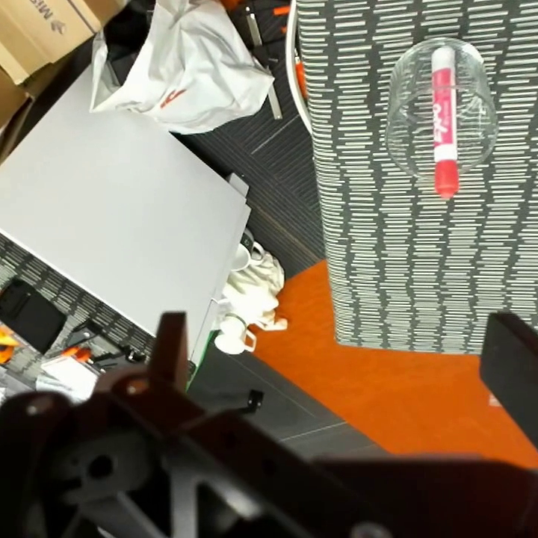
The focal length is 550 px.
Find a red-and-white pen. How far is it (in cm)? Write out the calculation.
Position in the image: (443, 57)
Endpoints: (442, 46), (447, 199)
Span in the image = √((447 - 442)² + (199 - 46)²) = 153 px
Real span ≈ 13.0 cm
Distance = focal length · real span / span in the image = 550 · 13.0 / 153 = 46.7 cm
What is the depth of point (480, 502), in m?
0.086
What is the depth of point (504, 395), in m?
0.146
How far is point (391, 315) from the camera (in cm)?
68.5
